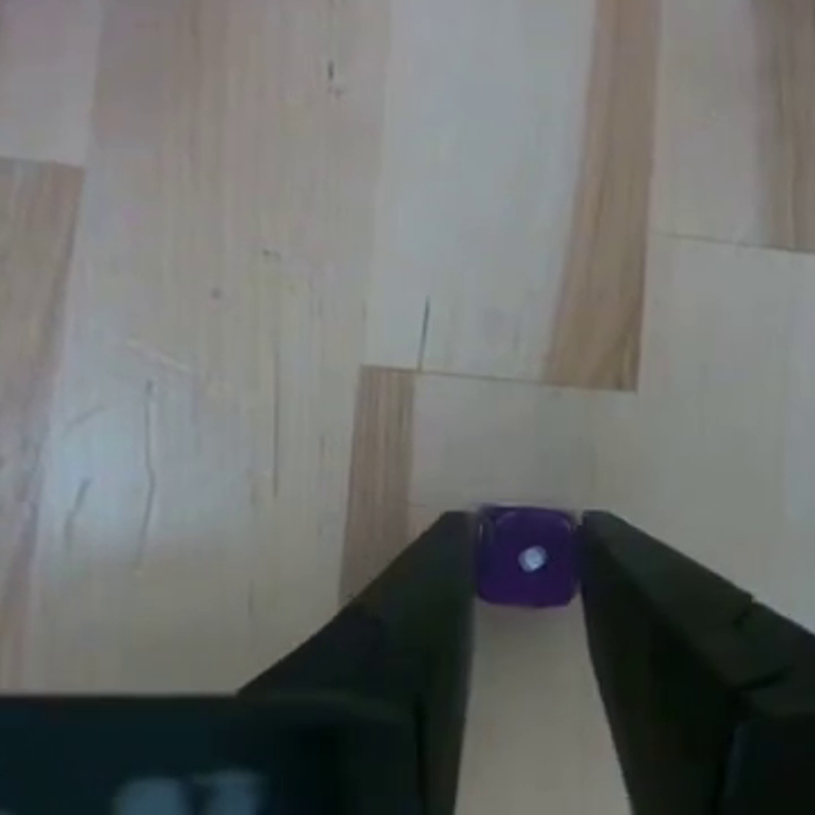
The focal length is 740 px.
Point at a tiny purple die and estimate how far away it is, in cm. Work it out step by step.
Location: (524, 533)
Edge pixels: (526, 508), (526, 605)
Apparent size = 605 - 508 = 97 px
Real size: about 1.4 cm
Distance = focal length * real size / apparent size = 740 * 1.4 / 97 = 10.7 cm
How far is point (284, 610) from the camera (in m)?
0.11
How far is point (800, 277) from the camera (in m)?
0.12
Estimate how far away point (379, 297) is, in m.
0.11
